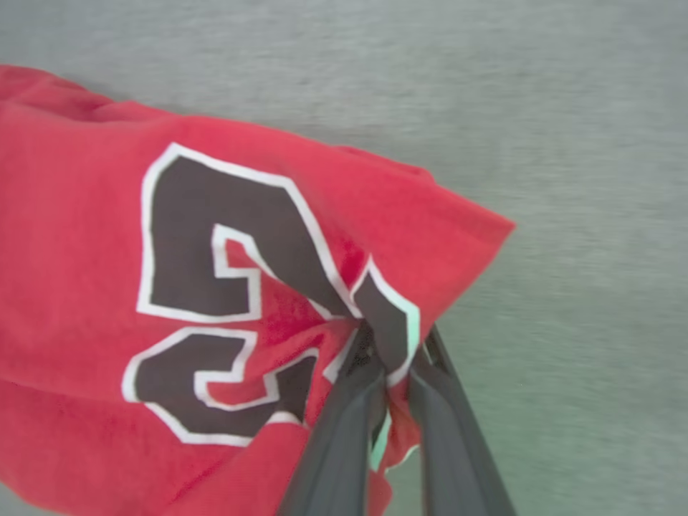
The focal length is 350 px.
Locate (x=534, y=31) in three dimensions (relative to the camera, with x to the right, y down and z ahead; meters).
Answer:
(0.080, -0.096, 0.140)

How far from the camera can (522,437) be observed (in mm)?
124

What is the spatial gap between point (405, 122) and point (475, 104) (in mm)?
29

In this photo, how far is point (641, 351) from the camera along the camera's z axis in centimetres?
11.7

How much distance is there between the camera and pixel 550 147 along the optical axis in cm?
13.2

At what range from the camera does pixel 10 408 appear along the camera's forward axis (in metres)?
0.148

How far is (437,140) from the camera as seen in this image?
0.141m

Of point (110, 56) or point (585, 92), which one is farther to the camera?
point (110, 56)

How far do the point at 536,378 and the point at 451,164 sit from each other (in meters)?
0.088

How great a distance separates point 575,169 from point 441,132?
55mm

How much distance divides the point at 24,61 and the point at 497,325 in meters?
0.259

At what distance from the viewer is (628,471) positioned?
0.114m

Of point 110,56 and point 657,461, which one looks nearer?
point 657,461

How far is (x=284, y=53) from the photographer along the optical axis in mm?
159

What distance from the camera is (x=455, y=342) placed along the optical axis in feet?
0.433

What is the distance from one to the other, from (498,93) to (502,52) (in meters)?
0.019

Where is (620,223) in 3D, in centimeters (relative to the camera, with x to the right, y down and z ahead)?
(10.6, -1.3, 12.4)

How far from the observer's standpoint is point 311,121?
0.499 ft

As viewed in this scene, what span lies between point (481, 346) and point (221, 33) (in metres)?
0.178

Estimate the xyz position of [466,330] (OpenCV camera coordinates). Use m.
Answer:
(0.047, 0.028, 0.132)

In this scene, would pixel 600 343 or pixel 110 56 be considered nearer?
pixel 600 343
